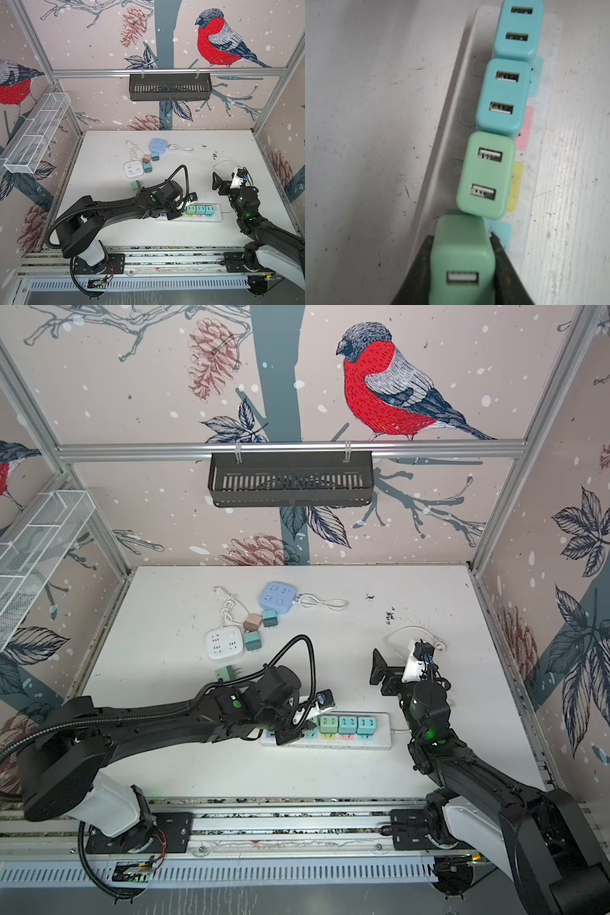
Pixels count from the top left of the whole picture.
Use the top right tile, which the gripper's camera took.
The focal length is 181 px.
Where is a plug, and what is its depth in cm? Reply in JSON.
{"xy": [460, 261], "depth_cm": 7.1}
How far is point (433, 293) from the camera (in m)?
0.072
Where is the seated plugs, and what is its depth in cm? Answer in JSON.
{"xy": [485, 175], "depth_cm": 9.6}
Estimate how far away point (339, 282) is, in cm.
16.3
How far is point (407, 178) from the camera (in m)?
0.174
